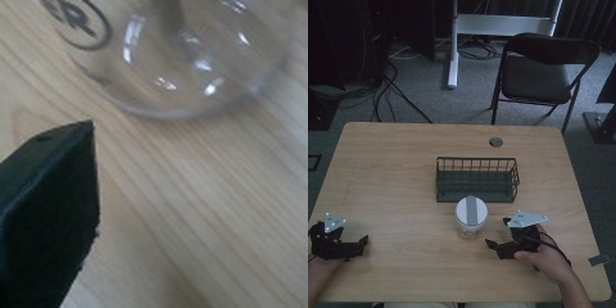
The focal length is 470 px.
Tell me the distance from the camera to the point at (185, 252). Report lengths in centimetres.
12.8 cm

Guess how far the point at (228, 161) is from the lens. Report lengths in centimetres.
13.8 cm

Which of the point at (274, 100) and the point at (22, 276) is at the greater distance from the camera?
the point at (274, 100)

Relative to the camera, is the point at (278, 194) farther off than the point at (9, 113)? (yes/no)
no

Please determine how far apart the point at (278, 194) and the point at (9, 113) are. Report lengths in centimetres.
9.3 cm

